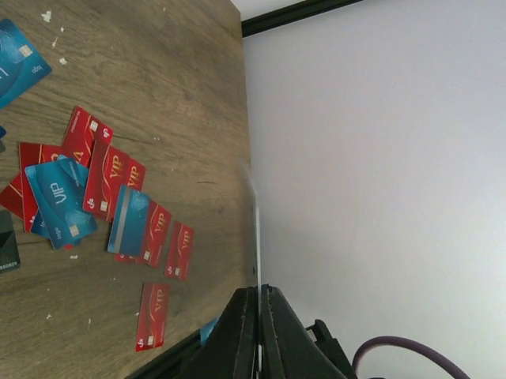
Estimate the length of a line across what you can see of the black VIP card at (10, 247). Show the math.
Real size: about 4.9 cm
Edges: (10, 214), (10, 269)
Apparent size = 269 - 214 = 55 px
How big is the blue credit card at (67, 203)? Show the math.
Real size: about 8.7 cm
Edges: (53, 161), (79, 239)
Apparent size = sqrt((79 - 53)^2 + (239 - 161)^2) = 82 px
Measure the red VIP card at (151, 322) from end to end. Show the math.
Real size: about 8.5 cm
Edges: (149, 348), (156, 283)
Apparent size = sqrt((156 - 149)^2 + (348 - 283)^2) = 65 px
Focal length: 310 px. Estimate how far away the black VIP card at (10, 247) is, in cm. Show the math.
Depth = focal length * real size / apparent size = 310 * 4.9 / 55 = 27.6 cm
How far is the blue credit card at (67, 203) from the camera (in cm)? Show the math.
Depth = focal length * real size / apparent size = 310 * 8.7 / 82 = 32.9 cm
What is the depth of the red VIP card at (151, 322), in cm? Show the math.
Depth = focal length * real size / apparent size = 310 * 8.5 / 65 = 40.5 cm
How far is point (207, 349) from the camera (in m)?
0.058
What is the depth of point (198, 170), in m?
0.560
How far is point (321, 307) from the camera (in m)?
0.742
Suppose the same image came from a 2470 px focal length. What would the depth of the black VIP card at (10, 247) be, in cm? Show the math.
Depth = focal length * real size / apparent size = 2470 * 4.9 / 55 = 220.1 cm
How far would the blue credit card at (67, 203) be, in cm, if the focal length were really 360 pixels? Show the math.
Depth = focal length * real size / apparent size = 360 * 8.7 / 82 = 38.2 cm
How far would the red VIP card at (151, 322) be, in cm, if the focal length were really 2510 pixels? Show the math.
Depth = focal length * real size / apparent size = 2510 * 8.5 / 65 = 328.2 cm
